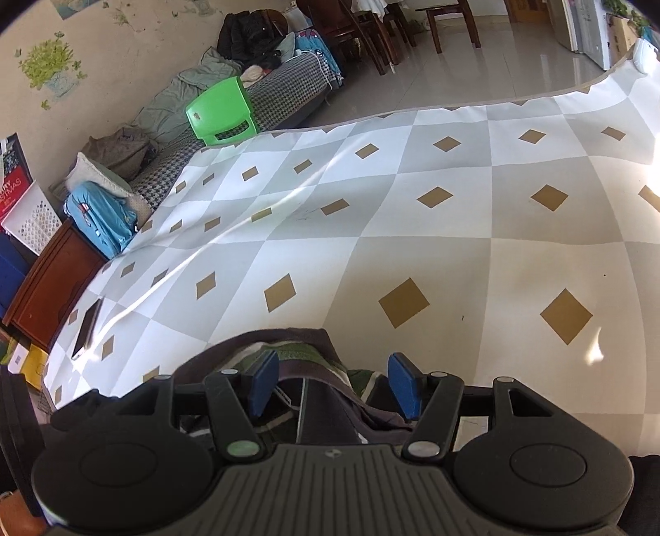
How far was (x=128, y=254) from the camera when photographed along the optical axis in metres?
0.726

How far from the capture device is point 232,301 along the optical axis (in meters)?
0.428

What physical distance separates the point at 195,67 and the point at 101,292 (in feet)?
5.188

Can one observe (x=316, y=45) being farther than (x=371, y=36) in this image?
No

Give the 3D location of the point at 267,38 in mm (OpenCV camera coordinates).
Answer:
(-431, -1643, 1511)

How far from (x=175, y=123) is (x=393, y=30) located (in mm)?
2319

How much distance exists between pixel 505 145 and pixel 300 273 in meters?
0.411

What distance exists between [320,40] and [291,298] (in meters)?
1.899

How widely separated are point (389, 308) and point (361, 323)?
0.105 ft

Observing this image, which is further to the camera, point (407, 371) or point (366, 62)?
point (366, 62)

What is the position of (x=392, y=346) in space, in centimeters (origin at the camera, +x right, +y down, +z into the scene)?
(5.6, 5.7, 28.3)

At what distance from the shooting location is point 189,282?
51.0 centimetres

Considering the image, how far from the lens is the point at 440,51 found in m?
1.855

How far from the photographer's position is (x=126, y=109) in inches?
46.72

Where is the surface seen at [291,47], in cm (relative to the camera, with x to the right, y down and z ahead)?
(-25.1, -148.7, 147.6)

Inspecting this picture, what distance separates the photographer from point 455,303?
0.282 m

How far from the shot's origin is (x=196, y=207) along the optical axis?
2.537 feet

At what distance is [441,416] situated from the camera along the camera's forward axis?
2.69 inches

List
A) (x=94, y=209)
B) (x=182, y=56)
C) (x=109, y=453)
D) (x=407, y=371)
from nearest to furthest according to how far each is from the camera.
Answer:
(x=109, y=453) < (x=407, y=371) < (x=94, y=209) < (x=182, y=56)

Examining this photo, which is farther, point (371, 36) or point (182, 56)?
point (371, 36)

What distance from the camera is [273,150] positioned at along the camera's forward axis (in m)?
0.787

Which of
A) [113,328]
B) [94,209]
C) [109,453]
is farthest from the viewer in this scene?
[94,209]

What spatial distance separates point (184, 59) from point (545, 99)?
1.983m
